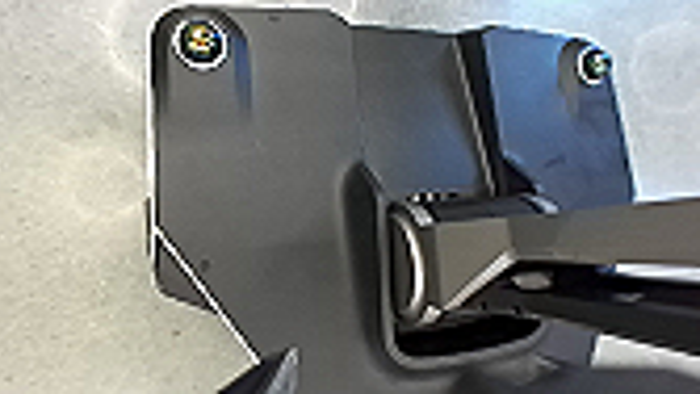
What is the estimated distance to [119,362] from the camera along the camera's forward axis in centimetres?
64.3

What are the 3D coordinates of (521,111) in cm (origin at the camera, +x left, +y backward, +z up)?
(-23.8, -52.8, 11.9)

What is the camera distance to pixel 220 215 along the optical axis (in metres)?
0.385

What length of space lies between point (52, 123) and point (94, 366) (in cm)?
41.0

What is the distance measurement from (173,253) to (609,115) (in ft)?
2.060

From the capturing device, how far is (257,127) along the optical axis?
409 millimetres

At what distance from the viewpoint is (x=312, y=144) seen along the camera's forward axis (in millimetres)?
422

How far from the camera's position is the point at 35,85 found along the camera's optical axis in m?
0.616

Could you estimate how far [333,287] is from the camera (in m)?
0.397

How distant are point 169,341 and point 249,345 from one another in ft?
1.244

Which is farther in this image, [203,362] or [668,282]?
[203,362]

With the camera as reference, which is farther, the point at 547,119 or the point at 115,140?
the point at 115,140

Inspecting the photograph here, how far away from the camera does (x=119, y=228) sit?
0.647 metres

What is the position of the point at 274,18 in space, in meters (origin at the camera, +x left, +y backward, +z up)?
(0.086, -0.433, 0.204)

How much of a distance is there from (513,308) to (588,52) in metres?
0.465

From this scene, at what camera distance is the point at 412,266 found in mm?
360

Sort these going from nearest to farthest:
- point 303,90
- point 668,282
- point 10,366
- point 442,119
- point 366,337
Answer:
1. point 668,282
2. point 366,337
3. point 303,90
4. point 442,119
5. point 10,366

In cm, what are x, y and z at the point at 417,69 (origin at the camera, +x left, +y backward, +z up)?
(-9.4, -53.6, 18.0)

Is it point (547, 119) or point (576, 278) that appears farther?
point (547, 119)

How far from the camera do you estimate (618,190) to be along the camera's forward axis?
1.844ft

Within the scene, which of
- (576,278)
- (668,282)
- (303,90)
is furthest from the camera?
(303,90)

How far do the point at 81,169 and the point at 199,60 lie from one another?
39.2cm

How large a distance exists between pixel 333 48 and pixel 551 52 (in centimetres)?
33.5
